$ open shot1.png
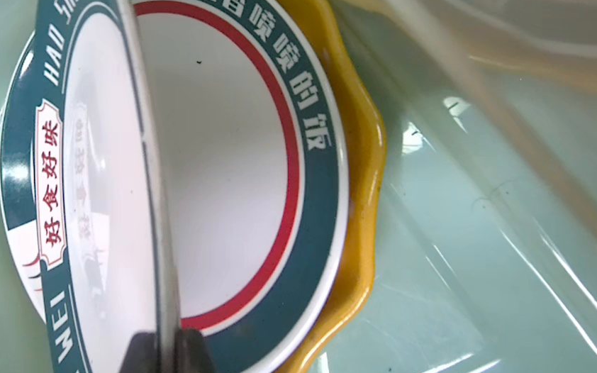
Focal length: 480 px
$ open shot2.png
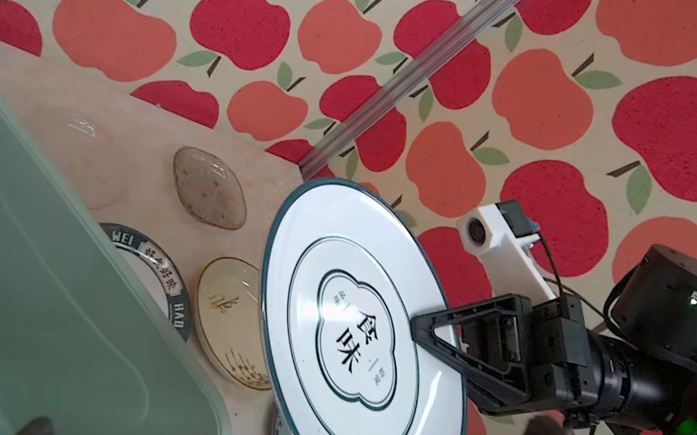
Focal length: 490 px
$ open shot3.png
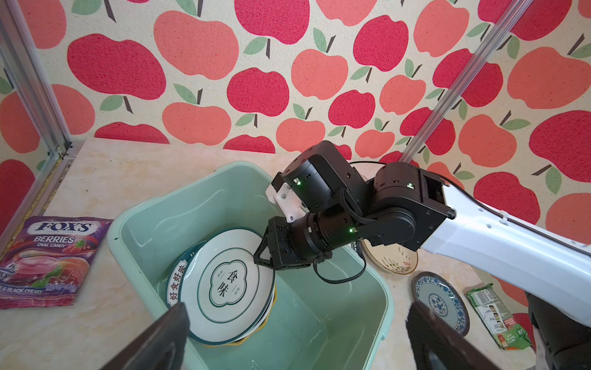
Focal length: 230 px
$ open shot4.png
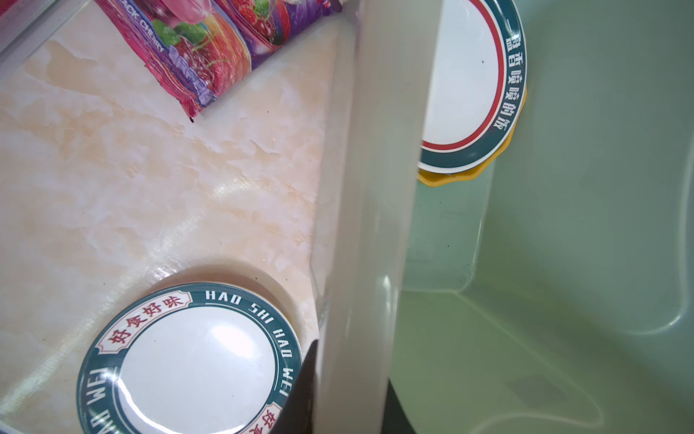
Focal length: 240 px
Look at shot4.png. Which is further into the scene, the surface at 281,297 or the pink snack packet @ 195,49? The surface at 281,297
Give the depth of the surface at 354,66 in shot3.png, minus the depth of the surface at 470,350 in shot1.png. 0.498 metres
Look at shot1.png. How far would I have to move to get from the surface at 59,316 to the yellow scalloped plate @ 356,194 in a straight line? 0.119 metres
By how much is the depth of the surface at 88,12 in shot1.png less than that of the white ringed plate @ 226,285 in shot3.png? 0.312 metres
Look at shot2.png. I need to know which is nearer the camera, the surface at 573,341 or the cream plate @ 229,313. The surface at 573,341
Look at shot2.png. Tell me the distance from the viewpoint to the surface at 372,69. 1.006 metres
